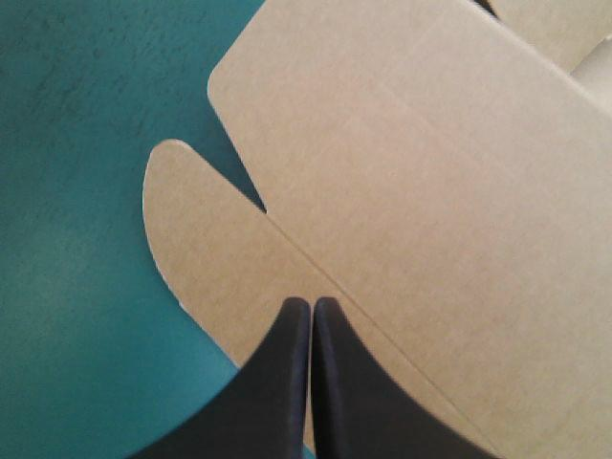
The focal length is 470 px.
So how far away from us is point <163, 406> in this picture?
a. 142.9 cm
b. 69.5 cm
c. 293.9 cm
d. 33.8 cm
d.
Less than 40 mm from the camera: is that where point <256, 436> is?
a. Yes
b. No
b.
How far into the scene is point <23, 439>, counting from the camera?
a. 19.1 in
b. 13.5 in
b.
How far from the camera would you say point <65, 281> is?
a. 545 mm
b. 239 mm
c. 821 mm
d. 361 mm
d.
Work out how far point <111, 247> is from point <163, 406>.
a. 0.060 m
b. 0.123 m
b.
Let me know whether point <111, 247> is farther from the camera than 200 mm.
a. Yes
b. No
a.
